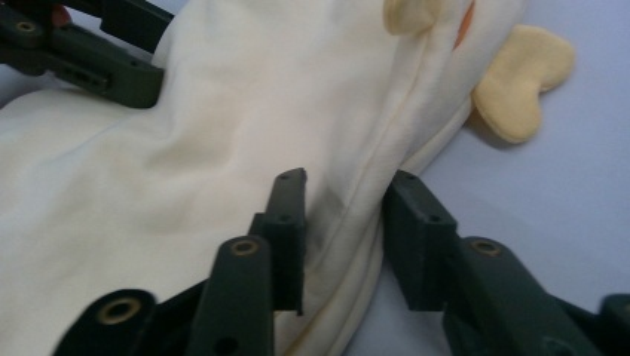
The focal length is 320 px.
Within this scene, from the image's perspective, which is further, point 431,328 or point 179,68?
point 179,68

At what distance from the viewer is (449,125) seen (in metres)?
0.102

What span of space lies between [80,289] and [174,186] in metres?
0.045

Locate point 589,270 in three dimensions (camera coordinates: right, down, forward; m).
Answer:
(0.080, 0.027, 0.093)

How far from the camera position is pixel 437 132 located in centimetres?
9.8

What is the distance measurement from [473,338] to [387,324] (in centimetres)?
4.0

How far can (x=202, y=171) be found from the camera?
0.392 ft

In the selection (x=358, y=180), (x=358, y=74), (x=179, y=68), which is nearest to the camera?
(x=358, y=180)

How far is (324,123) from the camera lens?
0.107m

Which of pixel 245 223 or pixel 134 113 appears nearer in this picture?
pixel 245 223

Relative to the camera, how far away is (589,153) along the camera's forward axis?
107mm

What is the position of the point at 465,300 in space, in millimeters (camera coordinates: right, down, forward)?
(29, 23, 61)

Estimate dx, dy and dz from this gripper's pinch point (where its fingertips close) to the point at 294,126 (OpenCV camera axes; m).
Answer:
(-0.016, -0.024, 0.000)

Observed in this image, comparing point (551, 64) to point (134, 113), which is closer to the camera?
point (551, 64)

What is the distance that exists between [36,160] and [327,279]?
5.78 inches

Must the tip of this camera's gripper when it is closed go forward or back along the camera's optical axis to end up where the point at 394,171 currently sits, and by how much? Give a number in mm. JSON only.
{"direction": "back", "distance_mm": 29}

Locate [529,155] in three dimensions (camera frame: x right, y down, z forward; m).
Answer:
(0.075, -0.008, 0.112)

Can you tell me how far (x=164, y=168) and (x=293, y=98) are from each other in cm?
5.5

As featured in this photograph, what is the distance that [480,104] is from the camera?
0.350ft

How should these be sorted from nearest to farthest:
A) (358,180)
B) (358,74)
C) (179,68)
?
(358,180), (358,74), (179,68)

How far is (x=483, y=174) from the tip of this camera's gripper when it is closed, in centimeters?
5.1

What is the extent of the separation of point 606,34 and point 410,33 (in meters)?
0.099

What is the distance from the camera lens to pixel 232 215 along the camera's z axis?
104 mm

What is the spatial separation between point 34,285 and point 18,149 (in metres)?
0.080

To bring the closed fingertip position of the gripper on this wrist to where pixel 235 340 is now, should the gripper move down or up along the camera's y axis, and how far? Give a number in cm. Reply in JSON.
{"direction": "down", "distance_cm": 1.7}

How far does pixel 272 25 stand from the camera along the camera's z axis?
13.9 cm

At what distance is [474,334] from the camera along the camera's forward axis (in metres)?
0.061
